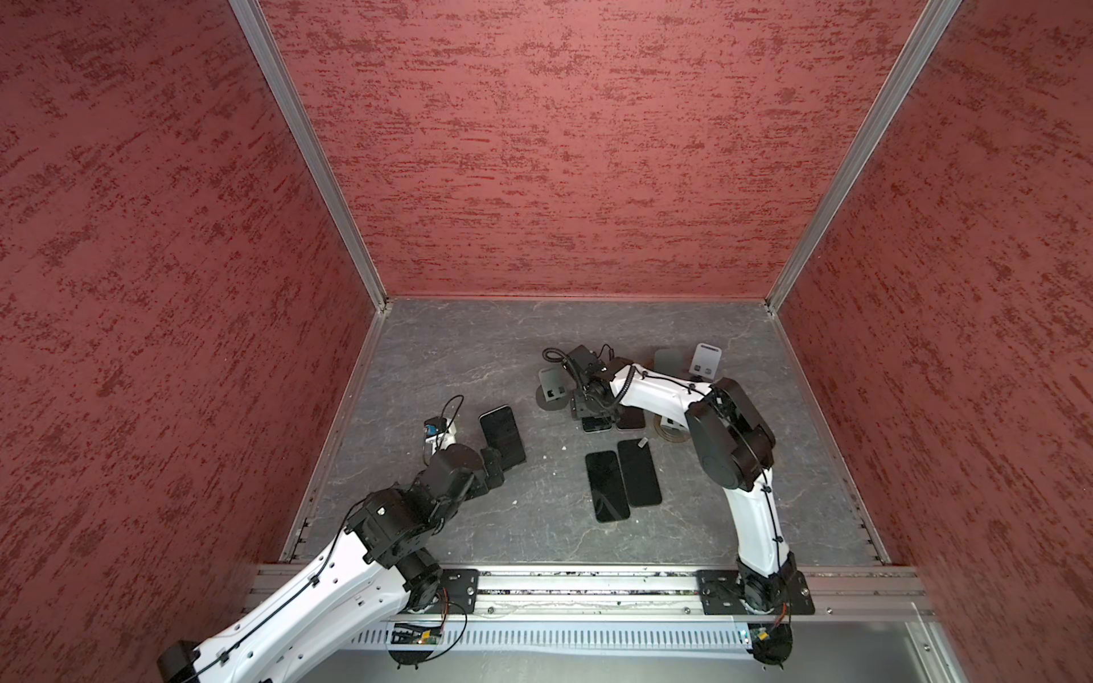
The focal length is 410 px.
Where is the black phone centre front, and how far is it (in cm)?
(639, 468), 90.3 cm
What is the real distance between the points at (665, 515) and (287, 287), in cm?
91.0
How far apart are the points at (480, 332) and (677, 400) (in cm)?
69.0
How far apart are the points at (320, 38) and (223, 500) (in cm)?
83.6
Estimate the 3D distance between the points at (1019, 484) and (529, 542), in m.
0.787
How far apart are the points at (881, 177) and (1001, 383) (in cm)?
46.8
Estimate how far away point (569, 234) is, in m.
1.084
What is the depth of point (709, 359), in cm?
99.7
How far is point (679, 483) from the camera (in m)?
0.888
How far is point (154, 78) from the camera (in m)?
0.568
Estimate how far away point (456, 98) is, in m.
0.829
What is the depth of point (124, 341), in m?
0.531
